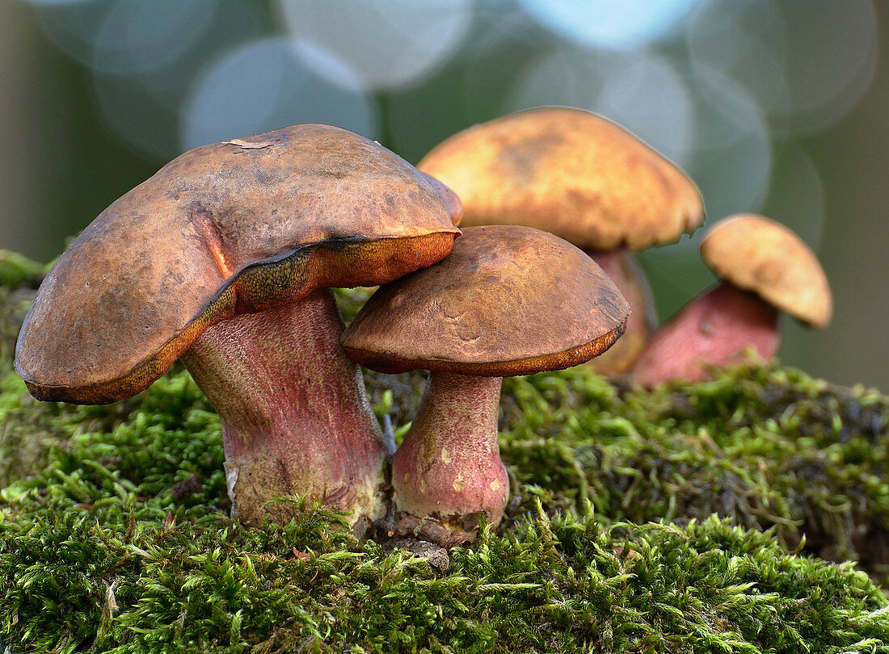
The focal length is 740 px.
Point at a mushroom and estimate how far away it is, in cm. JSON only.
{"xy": [246, 302], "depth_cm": 17.0}
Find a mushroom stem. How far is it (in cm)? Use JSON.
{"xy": [291, 411], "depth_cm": 20.3}
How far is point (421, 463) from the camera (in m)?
0.203
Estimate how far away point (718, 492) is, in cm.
25.5
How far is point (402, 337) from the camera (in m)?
0.175
